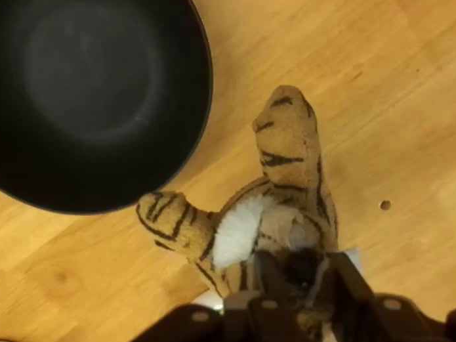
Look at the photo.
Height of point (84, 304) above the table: 0.000 m
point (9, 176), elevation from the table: 0.054 m
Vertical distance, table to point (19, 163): 0.038 m
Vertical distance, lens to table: 0.371 m
